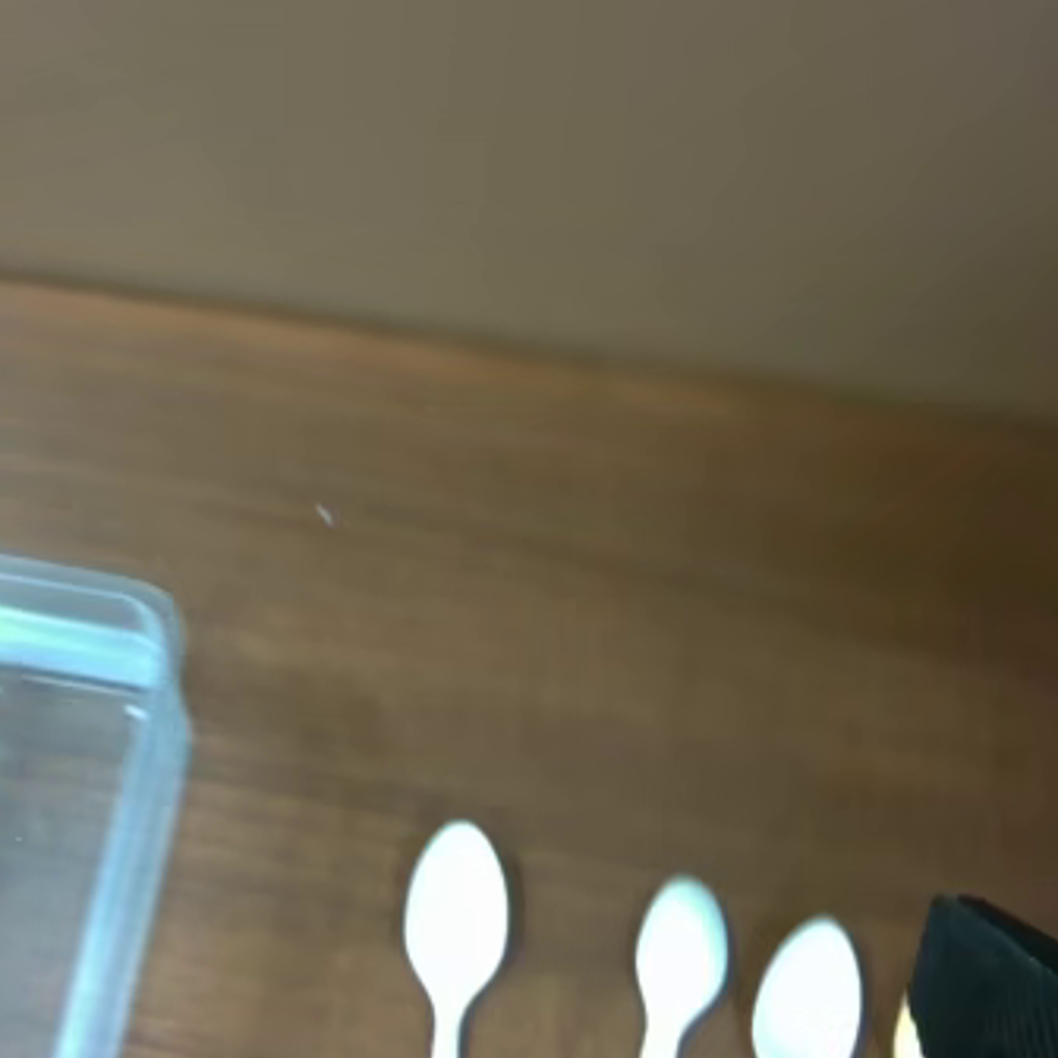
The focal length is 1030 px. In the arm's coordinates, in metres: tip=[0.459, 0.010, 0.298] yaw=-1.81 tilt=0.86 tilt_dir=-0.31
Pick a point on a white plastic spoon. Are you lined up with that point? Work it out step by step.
White plastic spoon: pixel (807, 1006)
Spot straight below the gripper: (354, 1007)
Gap right in the image ≈ 0.167 m
Gap up in the image ≈ 0.000 m
Image right, in the arm's axes = (cos(yaw), sin(yaw)) = (cos(-1.81), sin(-1.81)) = (-0.237, -0.972)
Image up, in the arm's axes = (-sin(yaw), cos(yaw)) = (0.972, -0.237)
Move = gap right · image right + gap up · image up = 0.167 · (-0.237, -0.972) + 0.000 · (0.972, -0.237) = (-0.040, -0.162) m
Goal = tip + move = (0.459, 0.010) + (-0.040, -0.162) = (0.419, -0.152) m
Length of the move = √((-0.040)² + (-0.162)²) = 0.167 m
Lined up (within 0.02 m)? 0.167 ≥ 0.02, so no
